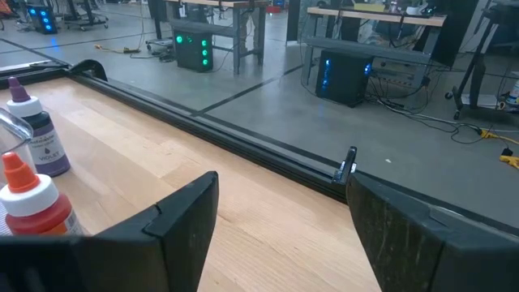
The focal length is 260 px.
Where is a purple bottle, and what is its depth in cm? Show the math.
Pixel: (45, 148)
Edges: (12, 77), (57, 174)
Apparent span = √((57 − 12)² + (174 − 77)²) = 107 px
True span ≈ 11.8 cm
Depth = focal length × true span / apparent span = 260 × 11.8 / 107 = 28.7 cm
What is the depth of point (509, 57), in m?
3.583
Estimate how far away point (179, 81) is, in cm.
304.2
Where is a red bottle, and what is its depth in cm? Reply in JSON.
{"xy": [38, 207], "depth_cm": 16.9}
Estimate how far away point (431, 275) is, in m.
0.062
